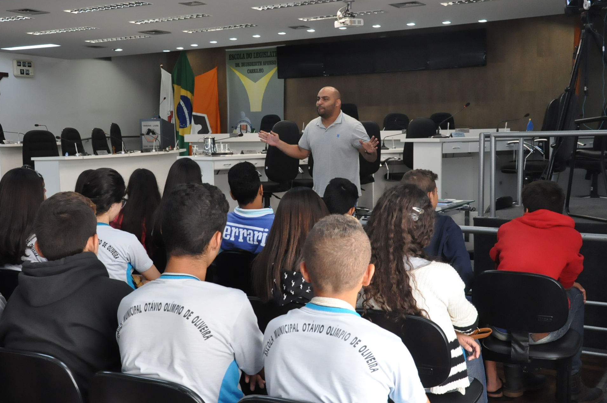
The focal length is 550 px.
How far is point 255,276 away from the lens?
2.01m

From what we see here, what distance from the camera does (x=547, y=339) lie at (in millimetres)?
2277

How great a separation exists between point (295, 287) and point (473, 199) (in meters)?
4.80

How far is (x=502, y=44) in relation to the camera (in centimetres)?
998

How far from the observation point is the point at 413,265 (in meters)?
1.71

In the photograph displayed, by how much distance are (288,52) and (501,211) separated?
8746 mm

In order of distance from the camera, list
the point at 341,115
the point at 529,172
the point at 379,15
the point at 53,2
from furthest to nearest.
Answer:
the point at 379,15
the point at 53,2
the point at 529,172
the point at 341,115

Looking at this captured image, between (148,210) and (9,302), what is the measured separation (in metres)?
1.44

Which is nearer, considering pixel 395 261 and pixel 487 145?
pixel 395 261

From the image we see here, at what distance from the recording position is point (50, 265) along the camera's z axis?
4.78 feet

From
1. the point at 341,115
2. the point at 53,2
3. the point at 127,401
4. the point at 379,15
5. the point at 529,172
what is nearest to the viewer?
the point at 127,401

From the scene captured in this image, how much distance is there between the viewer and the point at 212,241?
1498 millimetres

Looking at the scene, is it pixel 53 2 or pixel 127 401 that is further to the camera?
pixel 53 2

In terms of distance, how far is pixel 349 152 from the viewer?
4.32 meters

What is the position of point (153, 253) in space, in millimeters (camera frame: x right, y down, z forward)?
(-749, 261, 2744)

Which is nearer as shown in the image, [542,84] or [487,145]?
[487,145]

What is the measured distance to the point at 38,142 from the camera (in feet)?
24.2

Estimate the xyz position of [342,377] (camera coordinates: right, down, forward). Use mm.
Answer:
(79, 364, 1132)

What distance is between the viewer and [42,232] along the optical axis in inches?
60.5

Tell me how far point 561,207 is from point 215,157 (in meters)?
4.13

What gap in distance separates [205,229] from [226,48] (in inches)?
476

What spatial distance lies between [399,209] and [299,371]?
30.8 inches

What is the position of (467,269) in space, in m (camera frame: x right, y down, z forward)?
(0.74, 0.31, 2.48)
